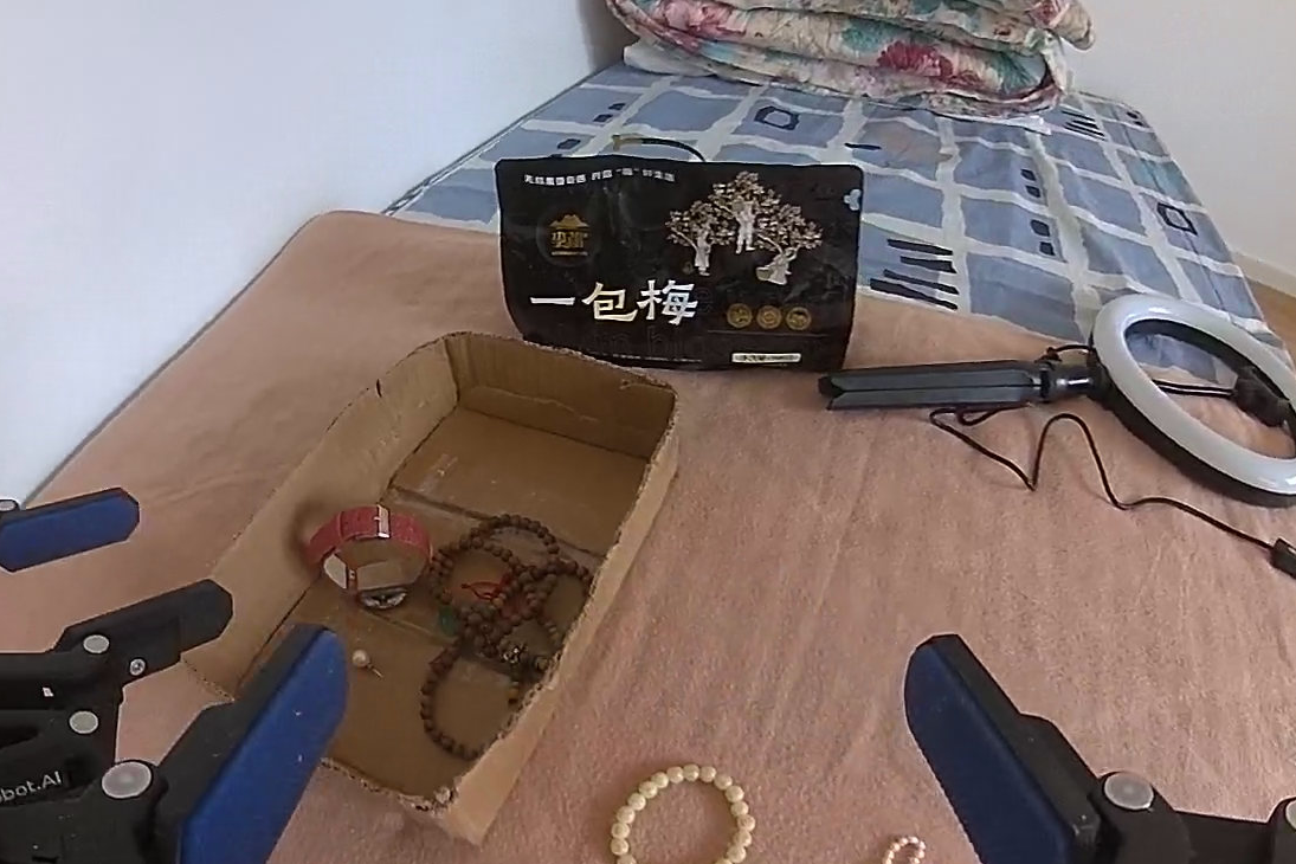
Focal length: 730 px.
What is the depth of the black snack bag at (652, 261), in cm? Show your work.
Actual size ≈ 23.6 cm
Endpoints: (500, 256), (858, 270)
Size in the image = √((858 - 500)² + (270 - 256)²) = 358 px
Distance = focal length · actual size / size in the image = 730 · 23.6 / 358 = 48.1 cm
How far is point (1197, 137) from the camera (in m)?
1.122
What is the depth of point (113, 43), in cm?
40.4
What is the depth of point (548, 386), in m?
0.442
